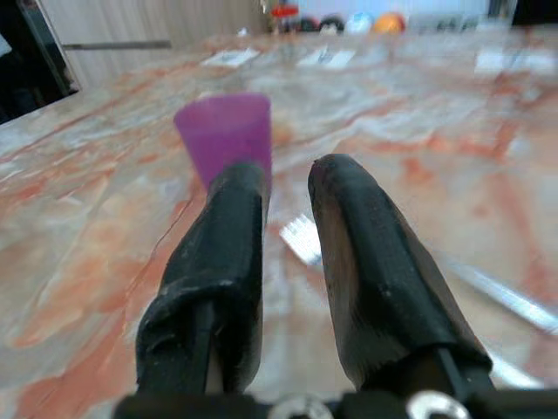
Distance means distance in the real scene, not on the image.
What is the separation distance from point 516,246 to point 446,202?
6.0 centimetres

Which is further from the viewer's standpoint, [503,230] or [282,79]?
[282,79]

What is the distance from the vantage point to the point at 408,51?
636 millimetres

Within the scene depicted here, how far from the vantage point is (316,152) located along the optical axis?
367 millimetres

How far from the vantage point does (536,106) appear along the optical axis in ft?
1.30

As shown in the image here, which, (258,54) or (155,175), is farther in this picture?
(258,54)

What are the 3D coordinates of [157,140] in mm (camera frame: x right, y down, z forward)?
(-152, -79, 447)

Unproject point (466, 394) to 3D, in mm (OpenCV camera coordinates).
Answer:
(32, 32, 57)

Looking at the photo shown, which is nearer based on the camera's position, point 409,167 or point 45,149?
point 409,167

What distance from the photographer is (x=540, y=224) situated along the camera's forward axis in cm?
24.7

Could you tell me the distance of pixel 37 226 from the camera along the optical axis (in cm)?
32.3

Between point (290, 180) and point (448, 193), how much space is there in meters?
0.14

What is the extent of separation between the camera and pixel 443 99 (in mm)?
443

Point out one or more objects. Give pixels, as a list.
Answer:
- fork (302, 240)

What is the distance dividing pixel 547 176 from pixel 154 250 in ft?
1.08

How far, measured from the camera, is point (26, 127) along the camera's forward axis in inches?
21.72

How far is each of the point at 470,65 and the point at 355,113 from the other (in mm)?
250

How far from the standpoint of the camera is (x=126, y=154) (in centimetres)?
42.5
